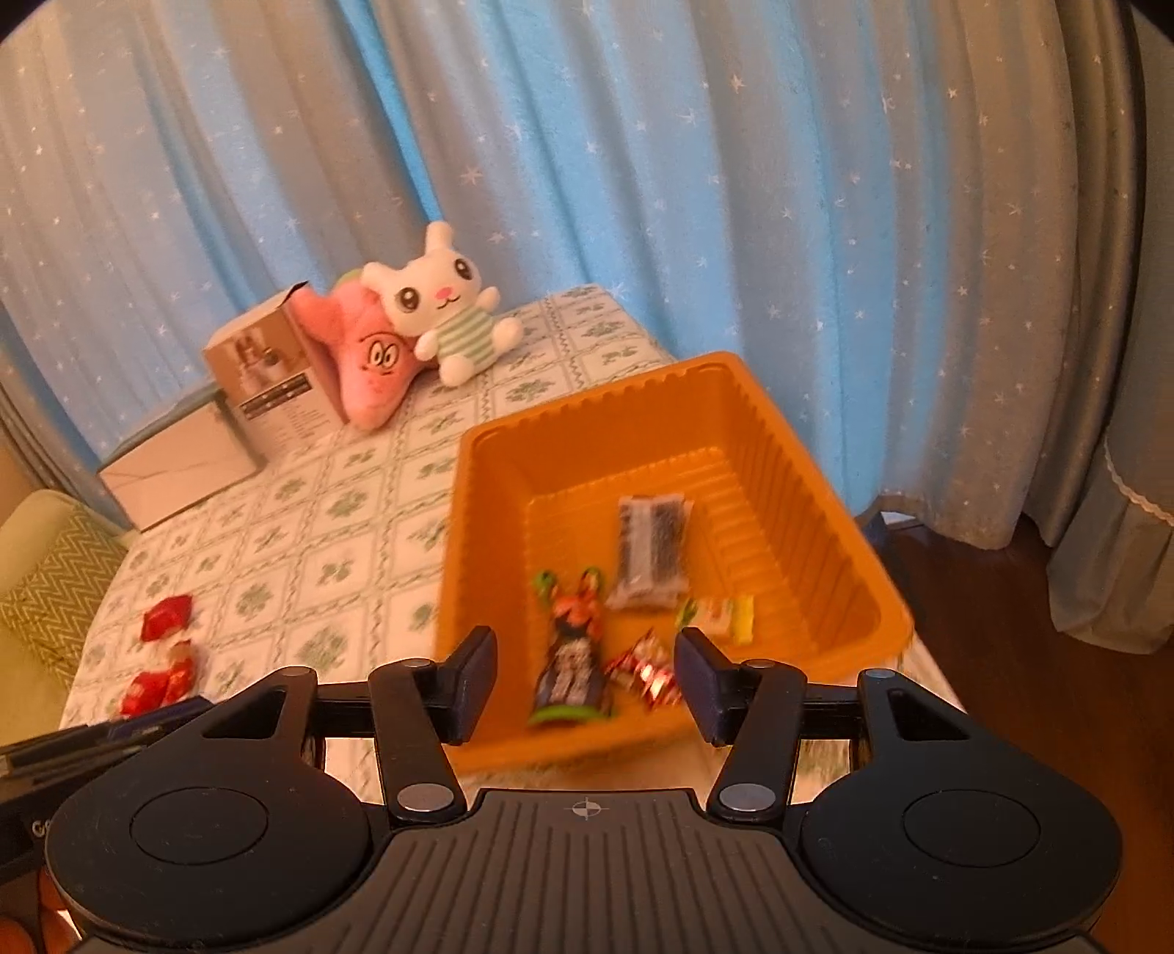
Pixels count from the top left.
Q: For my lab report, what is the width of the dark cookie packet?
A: 39 mm
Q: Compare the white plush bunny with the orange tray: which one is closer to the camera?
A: the orange tray
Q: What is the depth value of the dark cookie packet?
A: 333 mm
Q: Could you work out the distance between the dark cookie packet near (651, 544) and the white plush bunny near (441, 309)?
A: 407 mm
